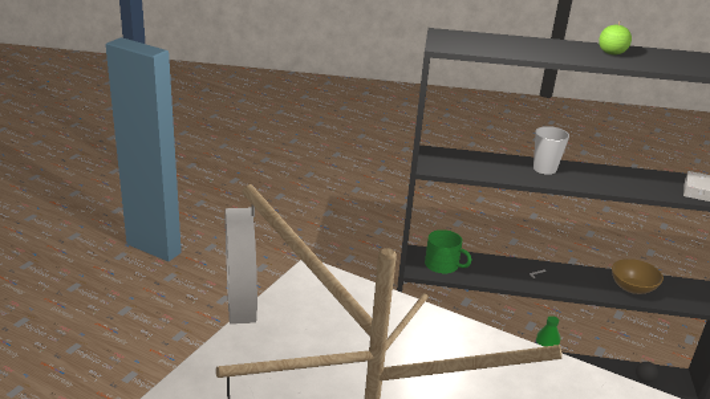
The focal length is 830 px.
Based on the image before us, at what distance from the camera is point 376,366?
66.7 centimetres

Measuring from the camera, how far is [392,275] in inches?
24.54

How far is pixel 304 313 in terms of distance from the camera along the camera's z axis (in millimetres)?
1334

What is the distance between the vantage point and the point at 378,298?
633mm

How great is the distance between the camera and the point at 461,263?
2164 millimetres

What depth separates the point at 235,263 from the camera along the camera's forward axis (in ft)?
2.323

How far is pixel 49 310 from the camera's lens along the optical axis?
92.97 inches

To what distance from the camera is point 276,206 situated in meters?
2.957

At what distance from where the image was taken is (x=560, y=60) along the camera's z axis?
1.793 metres
